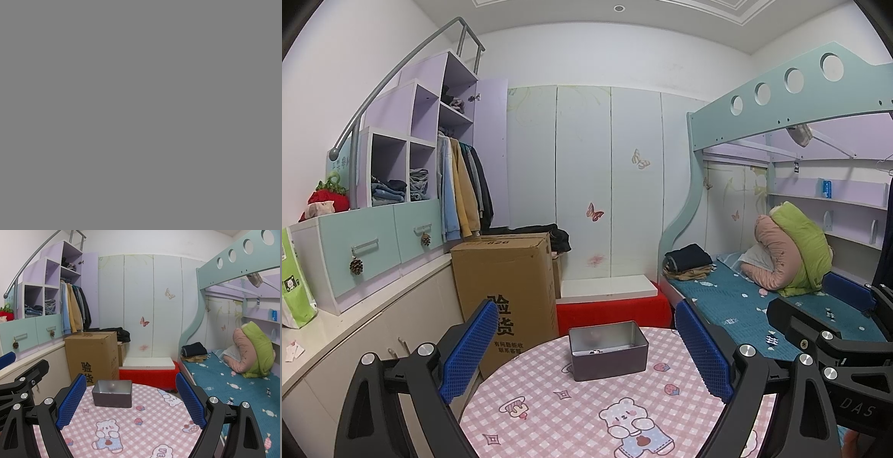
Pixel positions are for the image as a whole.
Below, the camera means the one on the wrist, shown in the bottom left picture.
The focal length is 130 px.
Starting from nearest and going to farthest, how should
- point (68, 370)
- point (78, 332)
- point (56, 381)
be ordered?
1. point (56, 381)
2. point (68, 370)
3. point (78, 332)

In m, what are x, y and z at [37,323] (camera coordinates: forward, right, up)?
(0.778, -0.845, 0.165)

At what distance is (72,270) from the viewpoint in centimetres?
128.1

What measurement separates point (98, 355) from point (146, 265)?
1.325m

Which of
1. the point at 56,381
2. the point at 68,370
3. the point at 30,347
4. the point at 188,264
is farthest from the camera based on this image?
the point at 188,264

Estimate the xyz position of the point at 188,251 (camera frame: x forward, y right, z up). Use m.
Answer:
(1.390, 0.740, 1.342)

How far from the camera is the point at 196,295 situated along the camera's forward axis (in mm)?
1553

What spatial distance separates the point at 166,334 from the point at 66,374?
1.345m

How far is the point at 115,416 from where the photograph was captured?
375 millimetres

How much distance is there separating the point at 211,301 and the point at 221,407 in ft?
6.246

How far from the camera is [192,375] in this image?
1196 millimetres

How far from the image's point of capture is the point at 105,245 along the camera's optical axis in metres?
1.401

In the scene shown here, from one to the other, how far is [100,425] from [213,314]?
188.0cm

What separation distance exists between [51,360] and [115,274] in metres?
1.355

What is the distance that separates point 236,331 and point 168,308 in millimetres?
980

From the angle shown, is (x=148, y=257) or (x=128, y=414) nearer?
(x=128, y=414)

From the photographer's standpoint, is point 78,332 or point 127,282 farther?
point 127,282

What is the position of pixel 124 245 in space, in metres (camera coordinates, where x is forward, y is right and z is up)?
(1.404, -0.185, 1.424)

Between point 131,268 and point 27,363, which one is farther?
point 131,268

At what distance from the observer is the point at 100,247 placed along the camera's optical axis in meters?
1.414

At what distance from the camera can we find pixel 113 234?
134.3cm

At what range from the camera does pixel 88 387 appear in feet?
1.774

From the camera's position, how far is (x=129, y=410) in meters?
0.410
